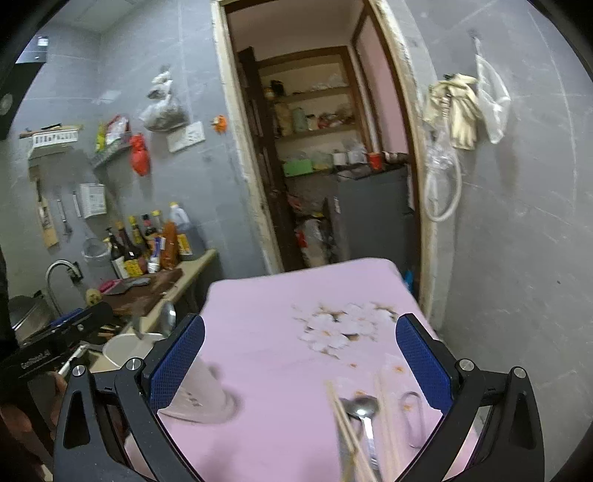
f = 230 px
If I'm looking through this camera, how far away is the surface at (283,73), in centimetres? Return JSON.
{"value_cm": 172.3}

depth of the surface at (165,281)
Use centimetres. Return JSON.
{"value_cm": 66.8}

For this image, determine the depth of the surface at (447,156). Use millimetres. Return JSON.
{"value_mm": 608}

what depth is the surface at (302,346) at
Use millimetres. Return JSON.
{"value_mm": 372}

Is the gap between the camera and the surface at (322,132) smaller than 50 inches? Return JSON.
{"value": false}

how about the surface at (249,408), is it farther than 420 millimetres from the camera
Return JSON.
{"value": false}

